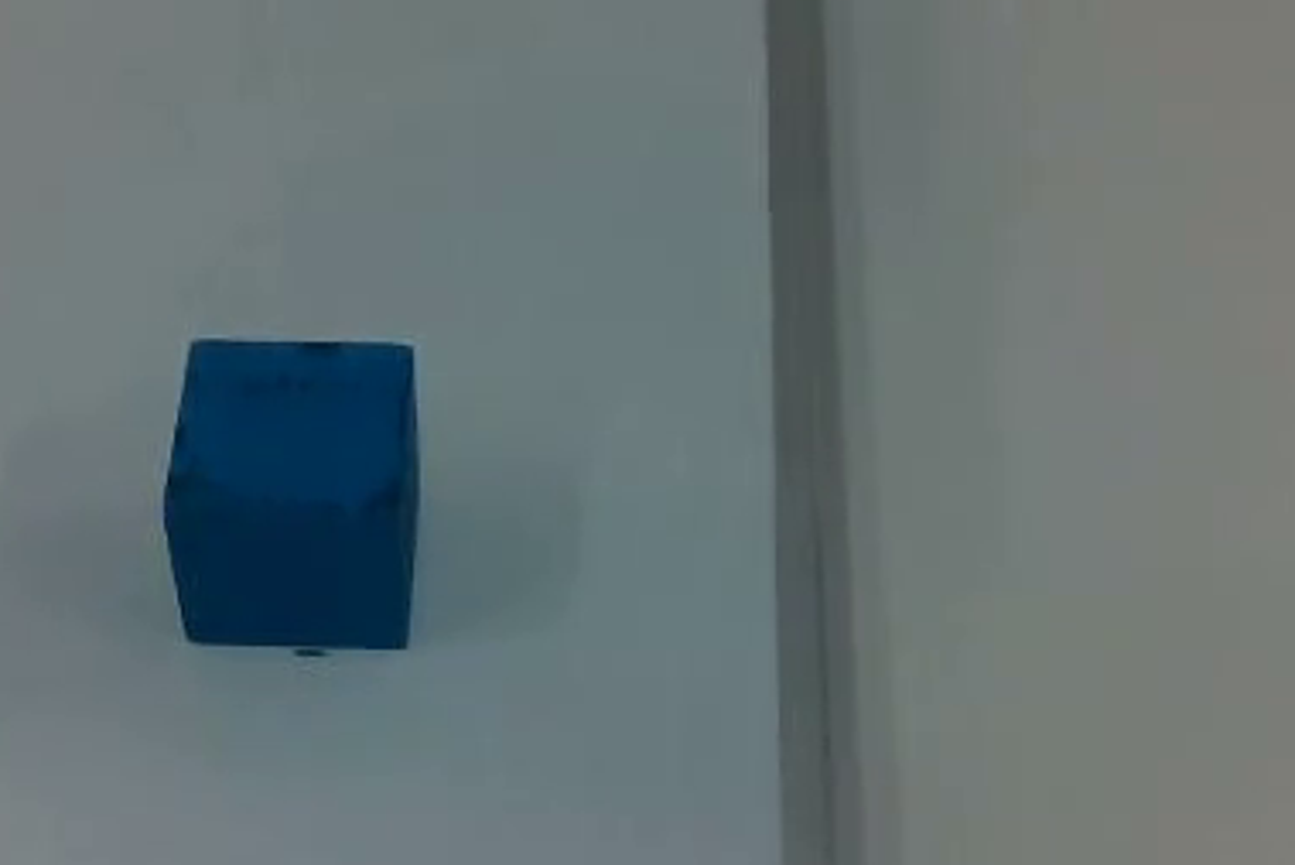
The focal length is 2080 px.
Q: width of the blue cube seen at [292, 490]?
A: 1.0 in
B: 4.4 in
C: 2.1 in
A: C
